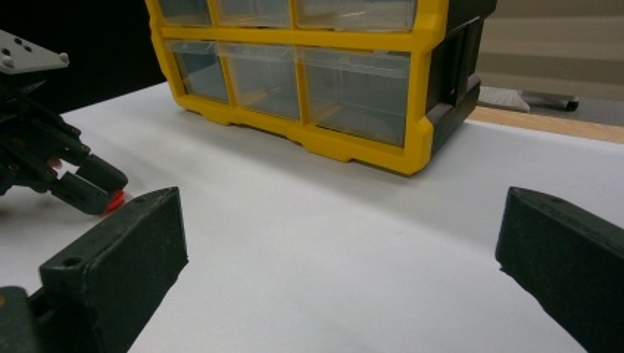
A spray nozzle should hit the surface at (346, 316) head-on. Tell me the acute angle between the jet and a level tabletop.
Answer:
90 degrees
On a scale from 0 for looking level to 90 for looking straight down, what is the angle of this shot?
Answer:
32 degrees
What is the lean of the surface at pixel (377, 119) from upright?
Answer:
1 degree
